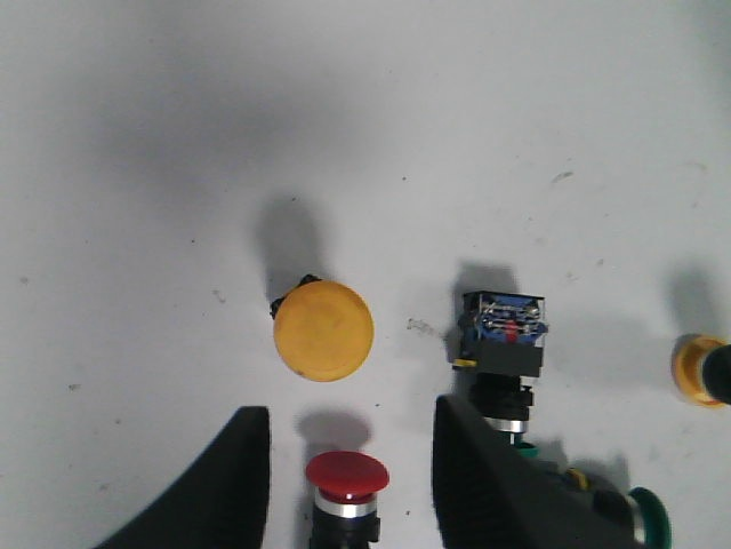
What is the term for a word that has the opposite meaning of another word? An antonym
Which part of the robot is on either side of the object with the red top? The gripper's dark fingers
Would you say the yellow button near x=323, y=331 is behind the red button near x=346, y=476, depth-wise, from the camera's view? no
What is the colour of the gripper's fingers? Dark grey or black
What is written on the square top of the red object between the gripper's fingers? The top of the red object is rounded rather than square, and no writing is visible on it.
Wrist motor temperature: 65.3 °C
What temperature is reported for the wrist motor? 65.3 °C
